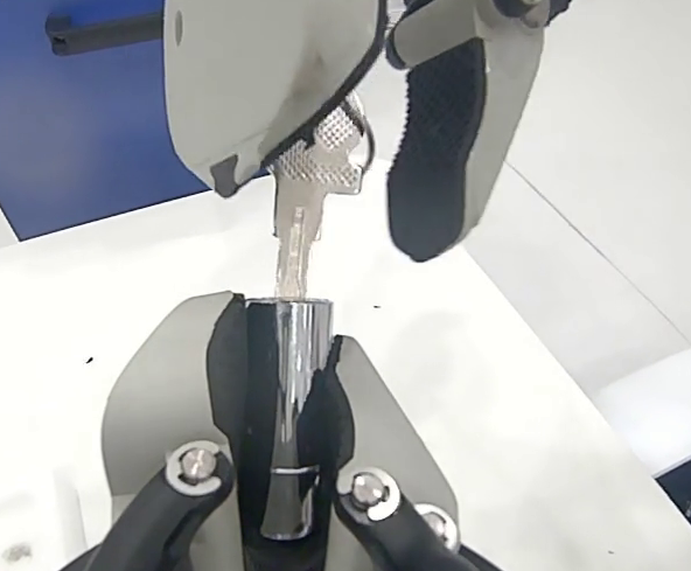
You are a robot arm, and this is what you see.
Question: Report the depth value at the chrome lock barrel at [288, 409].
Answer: Around 10.5 cm.

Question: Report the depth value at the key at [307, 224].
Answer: Around 11.7 cm.

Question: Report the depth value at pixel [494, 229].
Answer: Around 153.9 cm.

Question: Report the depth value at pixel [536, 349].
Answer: Around 46.2 cm.

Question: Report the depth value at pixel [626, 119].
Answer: Around 189.7 cm.

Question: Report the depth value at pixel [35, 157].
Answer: Around 58.9 cm.

